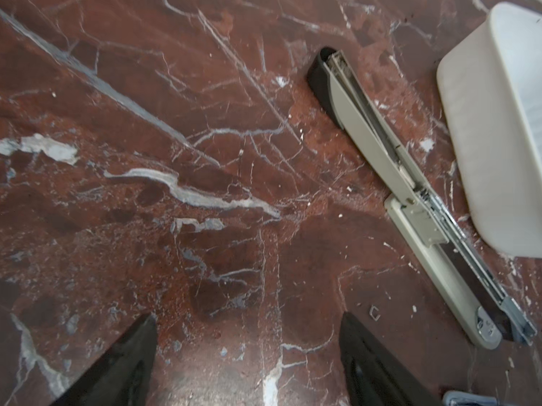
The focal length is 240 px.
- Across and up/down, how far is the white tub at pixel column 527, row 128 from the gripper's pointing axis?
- Right: 23.6cm, up: 3.9cm.
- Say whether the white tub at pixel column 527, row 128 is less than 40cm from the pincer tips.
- Yes.
